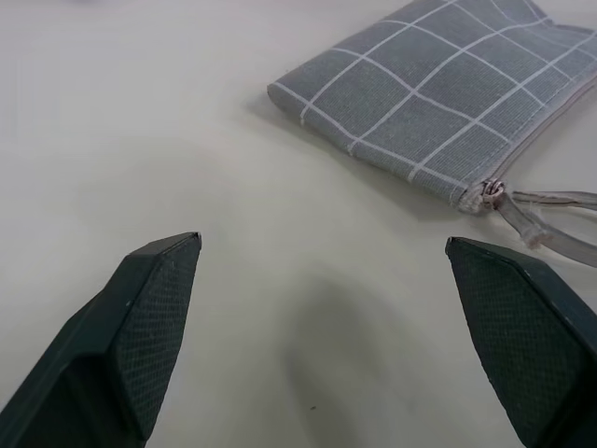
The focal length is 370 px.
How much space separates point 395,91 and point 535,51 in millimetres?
89

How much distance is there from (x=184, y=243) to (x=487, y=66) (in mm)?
170

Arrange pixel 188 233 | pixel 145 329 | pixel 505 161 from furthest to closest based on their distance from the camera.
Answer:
pixel 505 161, pixel 188 233, pixel 145 329

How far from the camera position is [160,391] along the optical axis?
0.072 m

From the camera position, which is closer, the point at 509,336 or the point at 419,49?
the point at 509,336

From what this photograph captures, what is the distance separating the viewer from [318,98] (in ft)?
0.571

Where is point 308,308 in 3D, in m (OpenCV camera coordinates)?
(0.003, 0.027, 0.120)

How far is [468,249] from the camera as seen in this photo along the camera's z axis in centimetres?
9.2

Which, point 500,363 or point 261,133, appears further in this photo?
point 261,133

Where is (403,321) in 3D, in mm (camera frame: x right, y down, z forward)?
(33, 30, 115)

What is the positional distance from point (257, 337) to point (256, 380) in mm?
13

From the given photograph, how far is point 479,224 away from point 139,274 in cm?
12.2

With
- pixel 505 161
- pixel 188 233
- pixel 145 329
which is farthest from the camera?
pixel 505 161

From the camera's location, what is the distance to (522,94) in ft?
0.551

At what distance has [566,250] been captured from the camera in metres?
0.124

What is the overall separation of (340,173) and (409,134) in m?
0.034

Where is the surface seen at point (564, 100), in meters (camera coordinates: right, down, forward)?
(0.124, -0.058, 0.169)

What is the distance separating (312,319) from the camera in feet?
0.388

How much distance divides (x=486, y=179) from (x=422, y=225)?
29 millimetres

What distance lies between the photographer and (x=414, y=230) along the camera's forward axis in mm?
139

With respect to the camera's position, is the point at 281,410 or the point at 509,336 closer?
the point at 509,336

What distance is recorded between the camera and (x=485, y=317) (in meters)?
0.081

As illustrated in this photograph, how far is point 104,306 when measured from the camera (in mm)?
62
